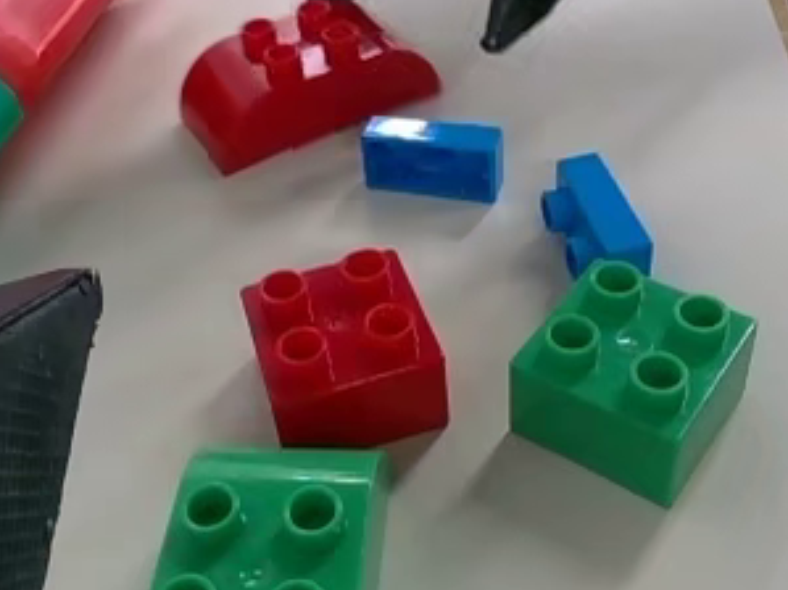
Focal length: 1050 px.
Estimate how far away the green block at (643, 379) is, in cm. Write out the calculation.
Real size ~ 3.6 cm
Edges: (541, 328), (725, 420)
Size in the image = sqrt((725 - 541)**2 + (420 - 328)**2) = 206 px
Distance = focal length * real size / size in the image = 1050 * 3.6 / 206 = 18.3 cm
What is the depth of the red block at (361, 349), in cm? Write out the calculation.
Real size ~ 3.1 cm
Edges: (262, 376), (430, 331)
Size in the image = sqrt((430 - 262)**2 + (376 - 331)**2) = 174 px
Distance = focal length * real size / size in the image = 1050 * 3.1 / 174 = 18.7 cm
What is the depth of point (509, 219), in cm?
23.8
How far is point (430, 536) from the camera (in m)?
0.18
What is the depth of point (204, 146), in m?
0.27
